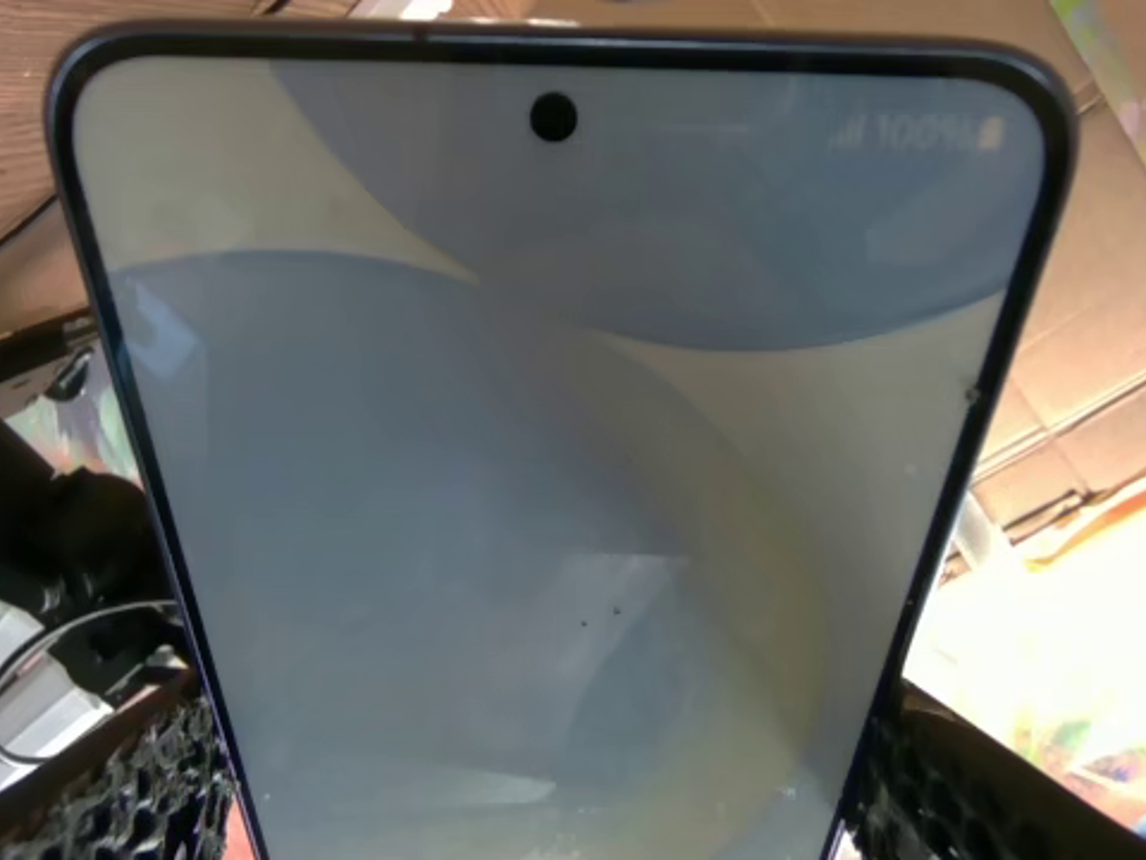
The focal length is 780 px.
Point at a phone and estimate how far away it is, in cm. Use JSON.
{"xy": [559, 295], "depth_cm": 6.1}
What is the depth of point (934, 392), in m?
0.06
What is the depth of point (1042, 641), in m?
1.04
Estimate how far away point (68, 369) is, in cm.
51.0
